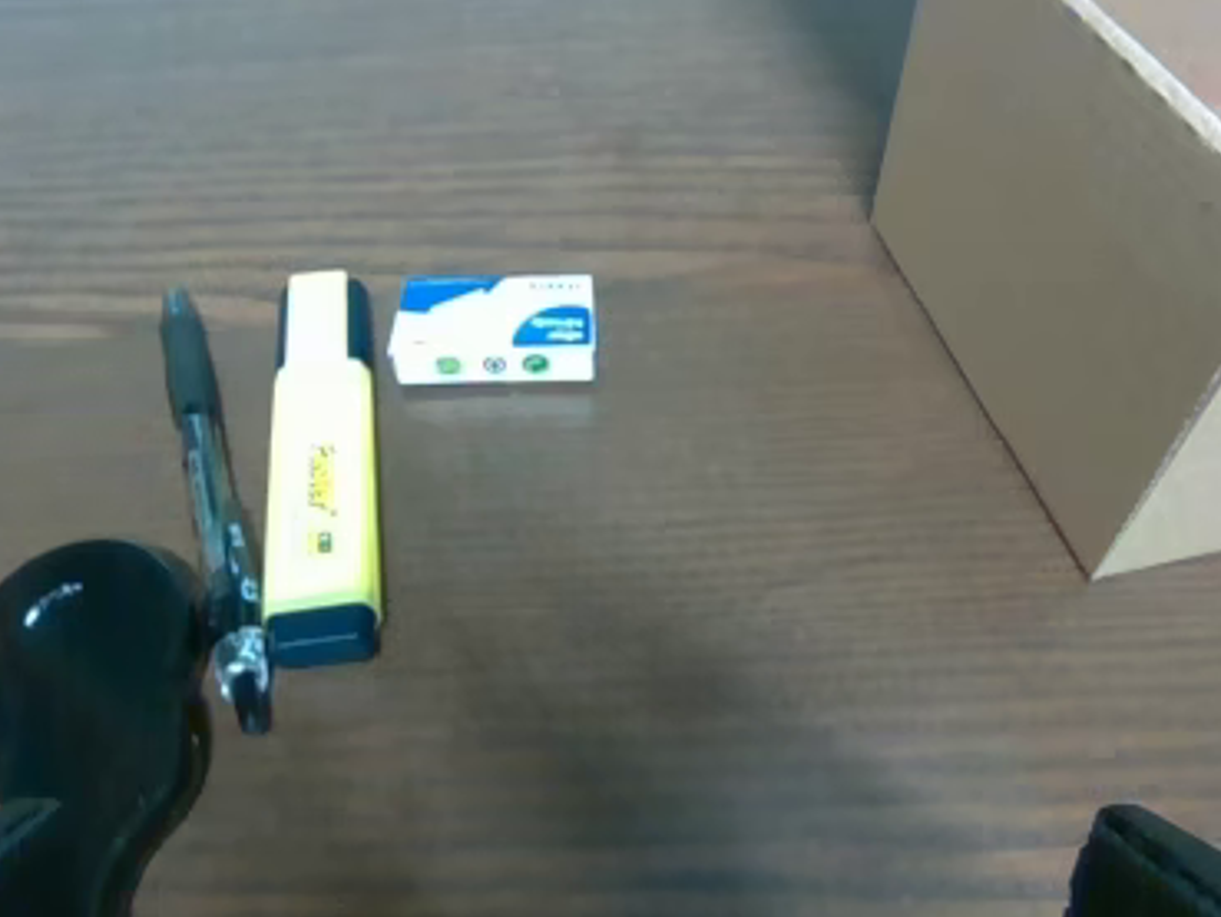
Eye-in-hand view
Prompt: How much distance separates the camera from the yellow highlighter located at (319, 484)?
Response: 0.249 meters.

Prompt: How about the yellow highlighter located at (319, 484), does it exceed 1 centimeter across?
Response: Yes.

